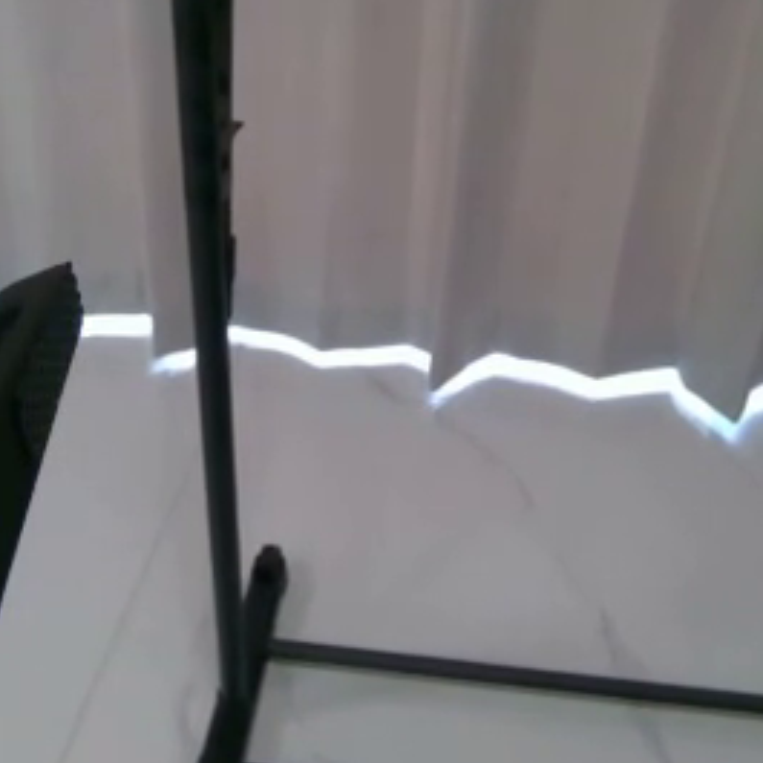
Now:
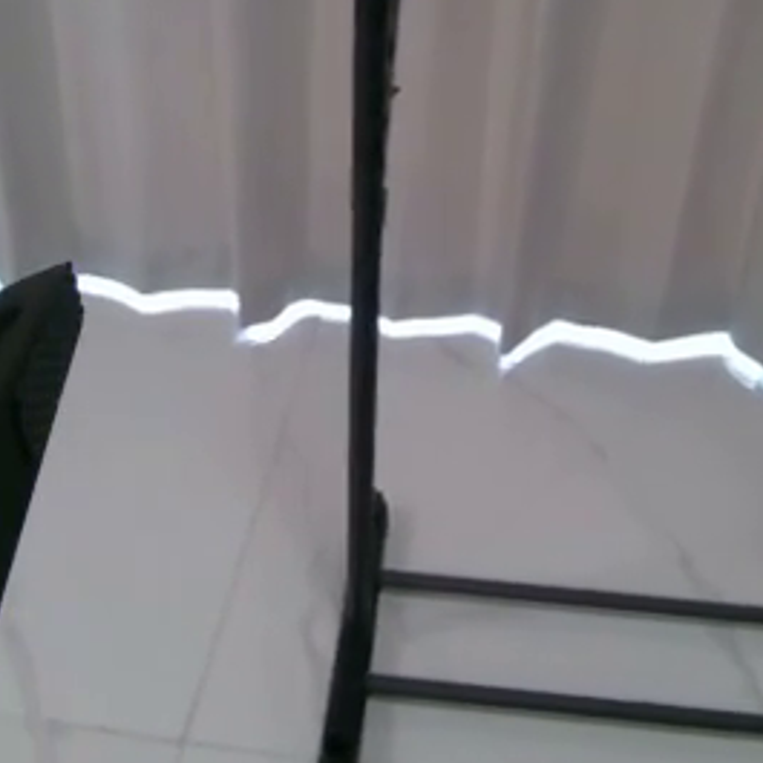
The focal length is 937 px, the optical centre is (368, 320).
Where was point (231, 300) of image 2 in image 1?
[145, 328]
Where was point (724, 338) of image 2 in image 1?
[672, 374]
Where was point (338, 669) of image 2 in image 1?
[205, 758]
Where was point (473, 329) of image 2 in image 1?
[405, 360]
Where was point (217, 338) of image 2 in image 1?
[130, 368]
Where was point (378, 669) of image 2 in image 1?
[253, 757]
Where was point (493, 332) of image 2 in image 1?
[424, 364]
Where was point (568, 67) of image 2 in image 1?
[499, 84]
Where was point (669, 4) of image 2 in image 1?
[607, 17]
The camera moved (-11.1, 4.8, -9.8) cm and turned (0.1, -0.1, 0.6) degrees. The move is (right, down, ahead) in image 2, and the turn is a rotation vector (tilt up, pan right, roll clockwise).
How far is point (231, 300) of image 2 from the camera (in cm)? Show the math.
Match in image 1: (145, 328)
Lens distortion: small
With the camera's turn undone = (145, 328) rotated by (-0.1, 0.1, -0.6) degrees = (147, 332)
Disparity in x = 147 - 231 = -84 px
Pixels from centre = 147 - 368 = -221 px
Depth = (focal length * move right - pixels from centre * move ahead) / disparity = (937 * (-11.1) - (-221) * (-9.8)) / (-84) = (-10400.7 - 2165.8) / (-84) = -12566.5 / (-84) = 149.6 cm
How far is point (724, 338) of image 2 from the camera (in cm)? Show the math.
Match in image 1: (672, 374)
Lens distortion: small
With the camera's turn undone = (672, 374) rotated by (-0.1, 0.1, -0.6) degrees = (674, 372)
Disparity in x = 674 - 724 = -50 px
Pixels from centre = 674 - 368 = 306 px
Depth = (focal length * move right - pixels from centre * move ahead) / disparity = (937 * (-11.1) - 306 * (-9.8)) / (-50) = (-10400.7 - (-2998.8)) / (-50) = -7401.9 / (-50) = 148.0 cm
